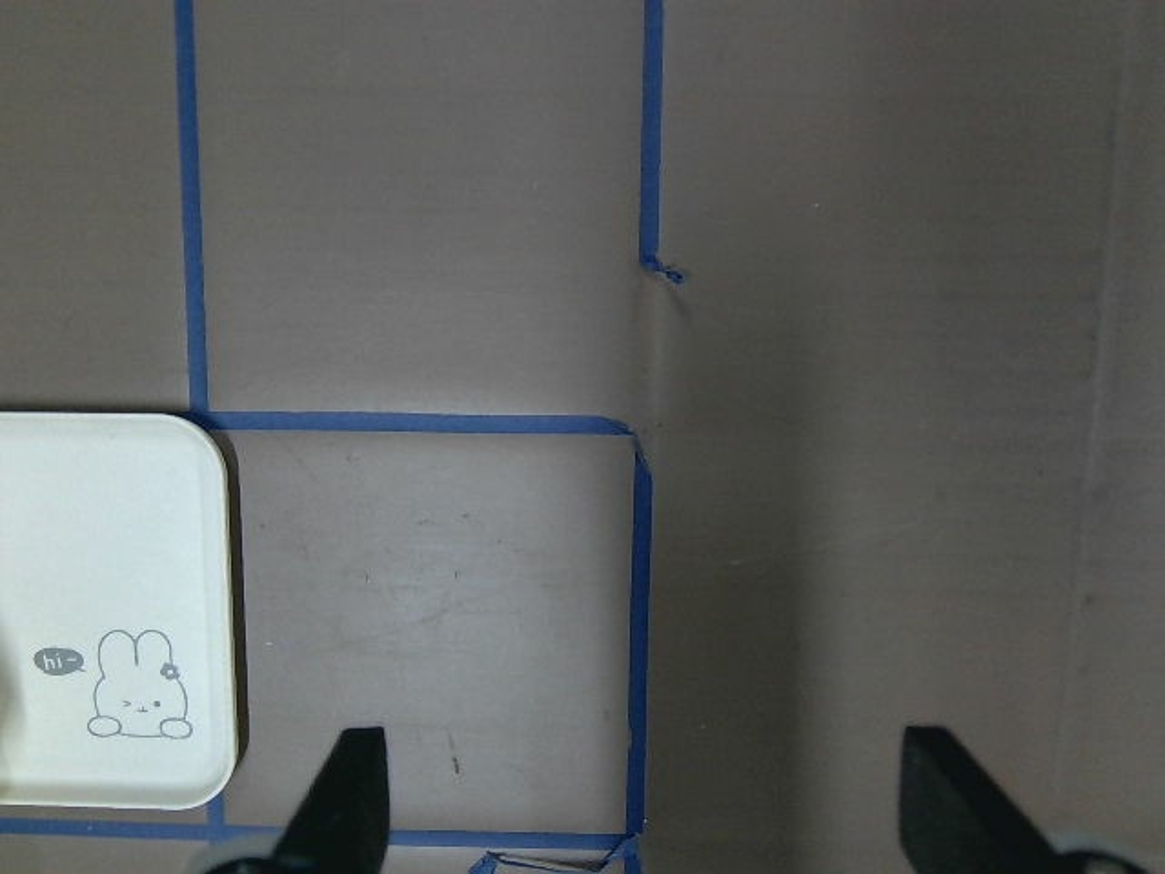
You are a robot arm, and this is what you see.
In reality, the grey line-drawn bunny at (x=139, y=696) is 4.9cm wide.
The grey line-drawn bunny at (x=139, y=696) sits 47.7cm from the camera.
